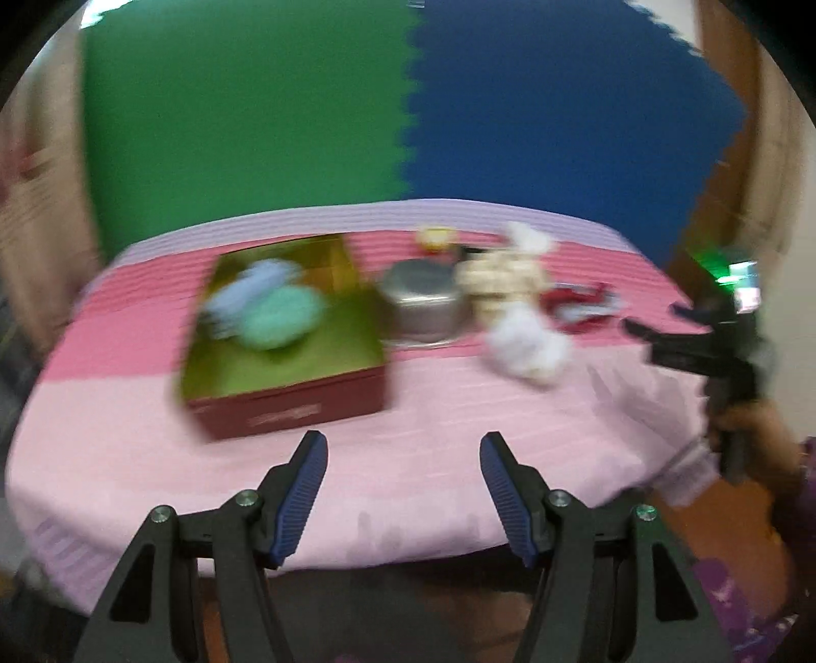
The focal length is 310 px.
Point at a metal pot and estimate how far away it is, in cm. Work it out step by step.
Pixel: (423, 307)
Edge pixels: (380, 306), (466, 297)
Size in pixels = √((466 − 380)² + (306 − 297)²) = 86 px
True size ≈ 8.5 cm
Depth = focal length × true size / size in pixels = 310 × 8.5 / 86 = 30.6 cm
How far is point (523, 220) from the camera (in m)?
0.584
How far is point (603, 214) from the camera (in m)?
0.658
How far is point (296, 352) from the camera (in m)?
0.288
